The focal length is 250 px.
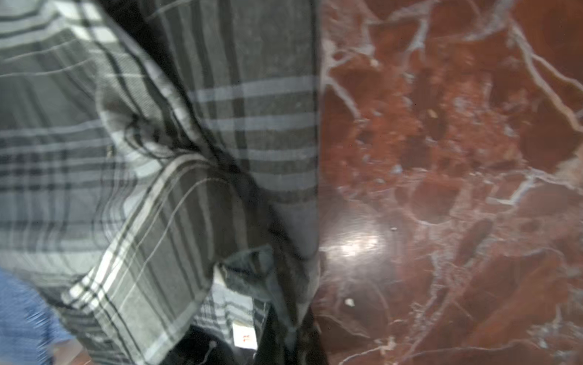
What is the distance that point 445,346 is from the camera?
218 millimetres

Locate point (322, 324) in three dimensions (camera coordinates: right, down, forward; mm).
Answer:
(27, 115, 222)

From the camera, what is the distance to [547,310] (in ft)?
0.662

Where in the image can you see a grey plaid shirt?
[133,139]

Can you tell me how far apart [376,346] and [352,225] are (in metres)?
0.108

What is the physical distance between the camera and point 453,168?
18.0 centimetres

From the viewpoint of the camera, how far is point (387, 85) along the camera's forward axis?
17.0cm

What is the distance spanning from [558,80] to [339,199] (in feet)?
0.527

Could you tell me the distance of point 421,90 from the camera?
169 mm

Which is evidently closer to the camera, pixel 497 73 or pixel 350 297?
pixel 497 73

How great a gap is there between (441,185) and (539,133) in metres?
0.070

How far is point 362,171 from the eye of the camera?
186 millimetres

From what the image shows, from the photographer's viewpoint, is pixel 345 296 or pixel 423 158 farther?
pixel 345 296

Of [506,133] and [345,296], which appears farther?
[345,296]

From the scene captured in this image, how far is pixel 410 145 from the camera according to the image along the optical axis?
0.586 feet

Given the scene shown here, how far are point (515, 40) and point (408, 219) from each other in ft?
0.427

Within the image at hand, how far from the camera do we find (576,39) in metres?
0.155

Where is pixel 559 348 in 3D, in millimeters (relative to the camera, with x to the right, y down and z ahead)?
(218, 126, 210)
